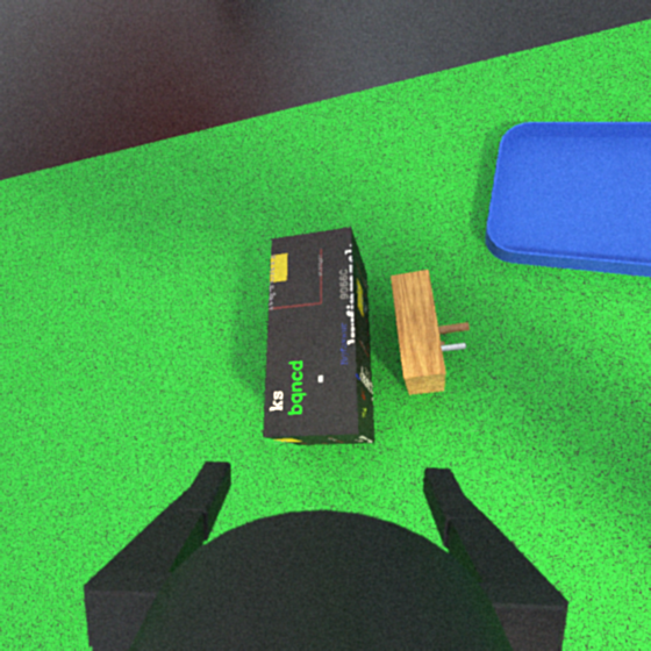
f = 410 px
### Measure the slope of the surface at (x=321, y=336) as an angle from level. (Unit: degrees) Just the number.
0

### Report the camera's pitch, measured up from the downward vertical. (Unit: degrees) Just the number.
25

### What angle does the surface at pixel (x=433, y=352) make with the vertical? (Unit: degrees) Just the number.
90

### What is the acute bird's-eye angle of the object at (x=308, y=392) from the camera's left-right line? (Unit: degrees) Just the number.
90

